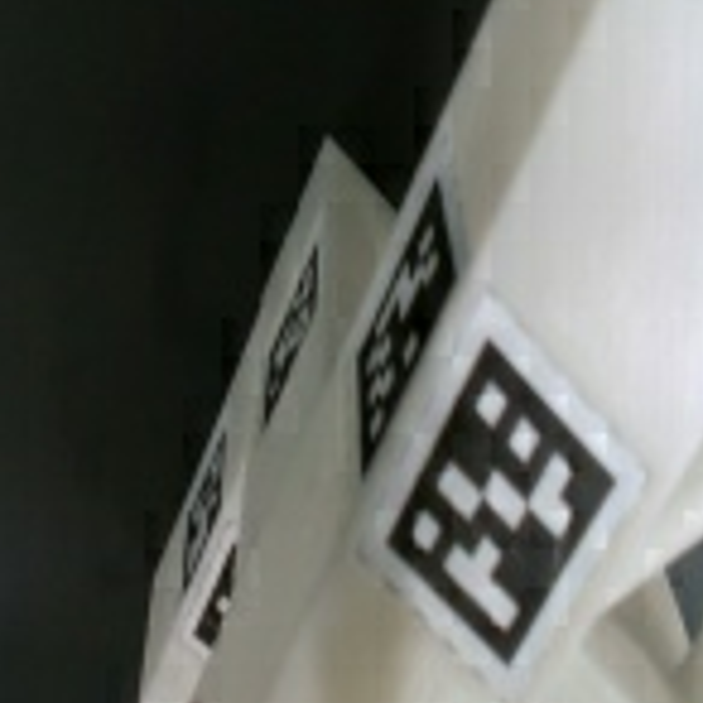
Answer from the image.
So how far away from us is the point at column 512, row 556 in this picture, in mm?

I'd say 102 mm.

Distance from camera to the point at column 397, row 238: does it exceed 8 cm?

yes

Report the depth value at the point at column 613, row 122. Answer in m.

I'd estimate 0.088 m.

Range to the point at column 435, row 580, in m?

Looks like 0.103 m.

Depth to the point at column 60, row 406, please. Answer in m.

Maybe 0.214 m.

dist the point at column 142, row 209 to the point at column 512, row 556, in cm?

The distance is about 12.9 cm.

